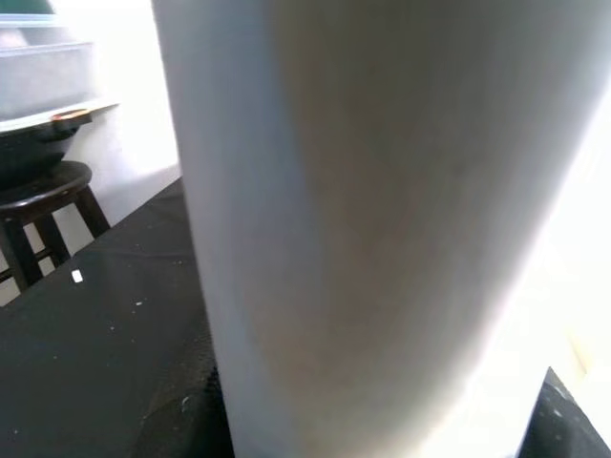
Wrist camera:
**Question:** Measure the straight-line distance from the spot at 396,383 to the spot at 346,82. (Unit: centimetres)
**Answer:** 4.5 centimetres

**Question:** distance from camera to the spot at 346,82 in centimetres?
**Answer:** 4.6 centimetres

**Question:** Give me the depth of the spot at 436,150. (Unit: centimetres)
**Answer:** 4.8 centimetres

**Question:** The spot at 454,168 is how far from the spot at 389,114 in centimetres?
**Answer:** 1.1 centimetres

**Question:** What depth does the camera see the spot at 190,439 at in centimetres?
**Answer:** 6.1 centimetres

